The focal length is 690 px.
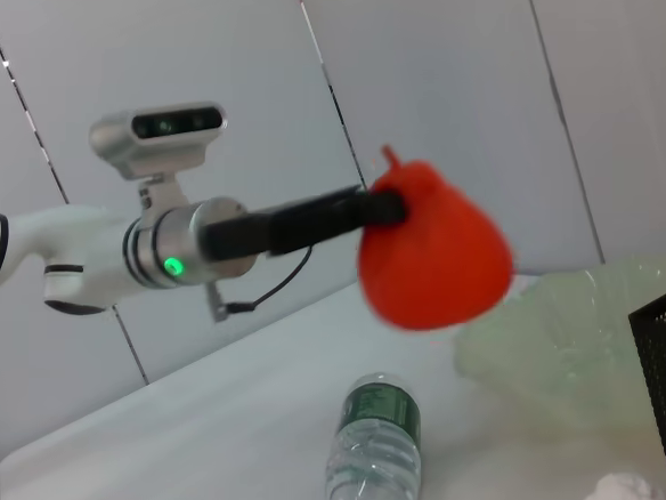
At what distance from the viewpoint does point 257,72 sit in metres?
0.952

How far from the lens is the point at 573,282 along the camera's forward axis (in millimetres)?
589

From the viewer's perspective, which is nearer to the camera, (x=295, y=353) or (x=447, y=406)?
(x=447, y=406)

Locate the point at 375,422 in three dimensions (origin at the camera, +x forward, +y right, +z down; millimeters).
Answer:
(448, 28, 112)

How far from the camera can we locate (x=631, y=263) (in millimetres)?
572

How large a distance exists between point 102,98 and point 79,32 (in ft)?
0.271

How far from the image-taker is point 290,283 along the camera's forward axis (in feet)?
3.241

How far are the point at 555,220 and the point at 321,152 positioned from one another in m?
0.377

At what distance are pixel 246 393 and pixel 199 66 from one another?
1.450ft

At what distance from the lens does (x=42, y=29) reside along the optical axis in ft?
2.766

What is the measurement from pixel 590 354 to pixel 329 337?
0.355 meters

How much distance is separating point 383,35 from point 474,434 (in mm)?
533

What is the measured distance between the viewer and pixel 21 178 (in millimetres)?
840

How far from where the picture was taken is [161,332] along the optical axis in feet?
3.009

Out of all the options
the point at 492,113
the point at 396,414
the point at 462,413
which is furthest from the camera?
the point at 492,113

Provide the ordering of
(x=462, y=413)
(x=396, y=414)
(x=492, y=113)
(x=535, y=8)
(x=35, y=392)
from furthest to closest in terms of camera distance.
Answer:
(x=35, y=392), (x=492, y=113), (x=535, y=8), (x=462, y=413), (x=396, y=414)

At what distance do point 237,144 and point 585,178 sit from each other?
1.528 ft

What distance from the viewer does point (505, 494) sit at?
16.72 inches

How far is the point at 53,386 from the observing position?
2.844 feet

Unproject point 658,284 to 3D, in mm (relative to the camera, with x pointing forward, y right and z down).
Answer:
(547, 255, 27)

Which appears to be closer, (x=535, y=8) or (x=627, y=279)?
(x=627, y=279)

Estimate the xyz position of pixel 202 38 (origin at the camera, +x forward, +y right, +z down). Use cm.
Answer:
(91.9, -17.3, -28.0)
